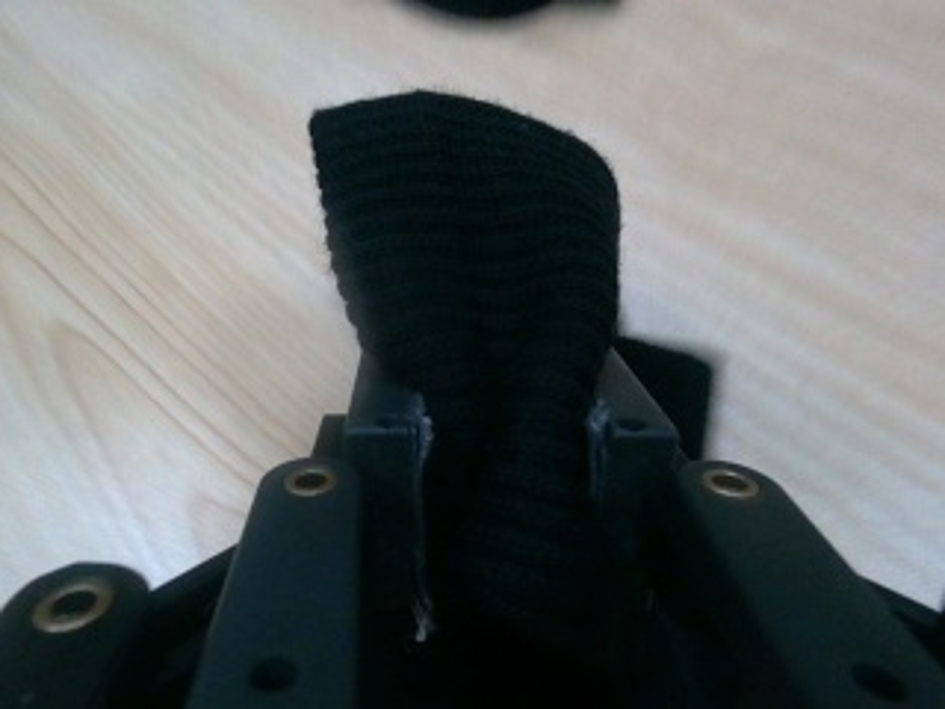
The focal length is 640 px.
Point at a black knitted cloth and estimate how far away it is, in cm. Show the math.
Position in the image: (468, 196)
Edges: (454, 99), (540, 647)
Size in the image = √((540 − 454)² + (647 − 99)²) = 555 px
Actual size ≈ 7.5 cm
Distance from the camera = focal length × actual size ÷ size in the image = 640 × 7.5 ÷ 555 = 8.6 cm
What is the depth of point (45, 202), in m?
0.173
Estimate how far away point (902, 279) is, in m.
0.135
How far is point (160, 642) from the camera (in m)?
0.061
